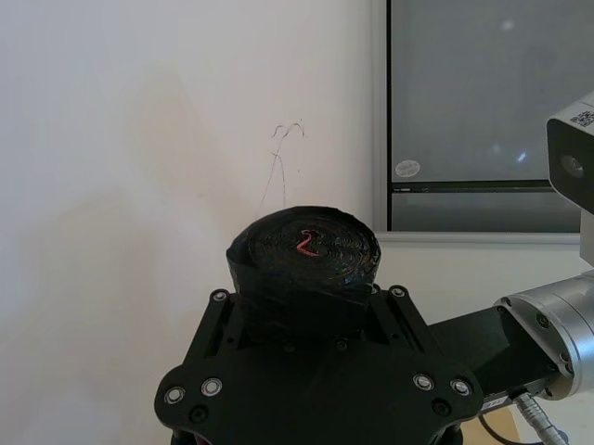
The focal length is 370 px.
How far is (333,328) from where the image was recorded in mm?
129

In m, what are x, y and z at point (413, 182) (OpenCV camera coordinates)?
(0.407, -0.145, 1.264)

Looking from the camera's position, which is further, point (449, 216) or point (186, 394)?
point (449, 216)

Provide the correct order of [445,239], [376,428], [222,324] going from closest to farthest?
[376,428] < [222,324] < [445,239]

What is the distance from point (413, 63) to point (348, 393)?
4.041 ft

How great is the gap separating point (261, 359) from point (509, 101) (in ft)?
4.153

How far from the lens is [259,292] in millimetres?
121

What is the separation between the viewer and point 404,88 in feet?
3.870

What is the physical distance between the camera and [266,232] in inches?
5.17

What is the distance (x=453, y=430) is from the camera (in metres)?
0.108

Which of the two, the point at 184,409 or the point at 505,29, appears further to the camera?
the point at 505,29

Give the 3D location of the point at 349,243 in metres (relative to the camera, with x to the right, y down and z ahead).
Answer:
(0.019, 0.007, 0.131)

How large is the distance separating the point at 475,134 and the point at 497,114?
85mm

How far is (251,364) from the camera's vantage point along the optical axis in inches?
4.75

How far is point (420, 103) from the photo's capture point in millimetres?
1179

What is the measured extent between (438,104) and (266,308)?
1.214 meters

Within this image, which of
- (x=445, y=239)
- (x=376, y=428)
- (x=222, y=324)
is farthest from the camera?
(x=445, y=239)

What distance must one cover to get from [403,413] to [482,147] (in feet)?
4.107

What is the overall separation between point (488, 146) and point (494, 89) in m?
0.176

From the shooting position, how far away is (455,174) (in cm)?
122.6

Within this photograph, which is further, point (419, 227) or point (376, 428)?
point (419, 227)

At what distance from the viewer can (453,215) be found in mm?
1271

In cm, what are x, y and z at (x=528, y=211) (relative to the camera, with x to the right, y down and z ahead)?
(77.1, -4.1, 120.1)
